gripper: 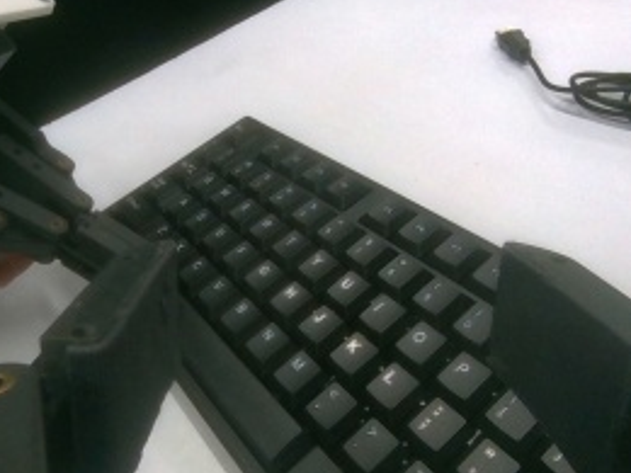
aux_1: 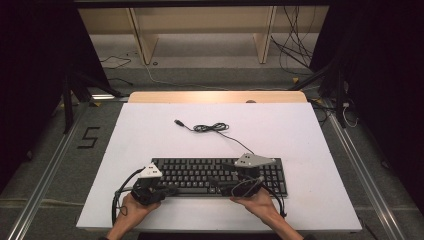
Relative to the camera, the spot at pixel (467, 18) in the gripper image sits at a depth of 40 centimetres.
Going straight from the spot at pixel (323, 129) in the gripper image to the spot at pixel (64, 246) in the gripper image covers 18 centimetres.
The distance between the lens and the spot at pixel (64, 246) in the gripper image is 21 centimetres.
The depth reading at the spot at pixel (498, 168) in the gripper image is 28 centimetres.
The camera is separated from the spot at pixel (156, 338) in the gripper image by 8 centimetres.
